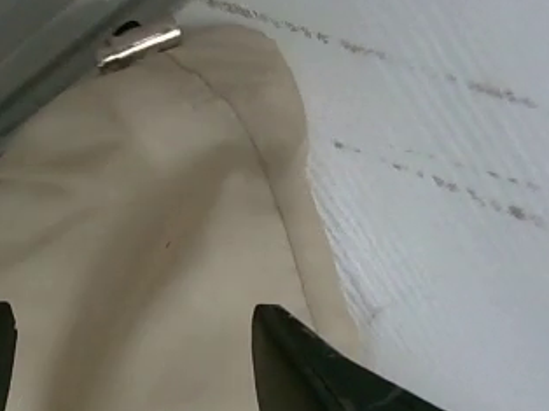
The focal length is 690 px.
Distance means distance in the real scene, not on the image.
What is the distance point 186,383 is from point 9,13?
0.407ft

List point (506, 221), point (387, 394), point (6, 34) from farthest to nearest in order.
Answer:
point (506, 221)
point (6, 34)
point (387, 394)

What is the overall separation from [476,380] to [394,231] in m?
0.068

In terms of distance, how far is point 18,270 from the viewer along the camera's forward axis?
194 mm

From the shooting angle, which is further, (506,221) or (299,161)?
(506,221)

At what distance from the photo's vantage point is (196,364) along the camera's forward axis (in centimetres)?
21.6

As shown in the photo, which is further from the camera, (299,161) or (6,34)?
(299,161)

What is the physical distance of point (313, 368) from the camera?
4.10 inches

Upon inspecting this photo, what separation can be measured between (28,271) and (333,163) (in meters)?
0.097

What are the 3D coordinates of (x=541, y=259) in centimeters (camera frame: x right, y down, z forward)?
(8.8, 1.9, 24.4)

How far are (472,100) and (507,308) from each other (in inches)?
2.92

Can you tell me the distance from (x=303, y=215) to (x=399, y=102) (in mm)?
44

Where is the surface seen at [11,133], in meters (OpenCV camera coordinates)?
(-0.075, -0.021, 0.188)

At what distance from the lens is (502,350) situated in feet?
0.821

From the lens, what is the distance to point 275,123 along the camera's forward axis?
20.3 centimetres

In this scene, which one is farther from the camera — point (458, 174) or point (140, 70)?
point (458, 174)

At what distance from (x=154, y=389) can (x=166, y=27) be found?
110mm

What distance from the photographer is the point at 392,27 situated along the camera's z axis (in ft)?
0.682

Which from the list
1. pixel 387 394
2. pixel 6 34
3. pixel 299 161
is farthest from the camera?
pixel 299 161

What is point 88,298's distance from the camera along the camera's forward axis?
202 millimetres

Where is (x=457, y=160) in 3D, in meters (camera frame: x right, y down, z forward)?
(0.056, -0.014, 0.225)

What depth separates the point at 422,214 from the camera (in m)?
0.227

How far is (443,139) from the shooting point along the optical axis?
222mm
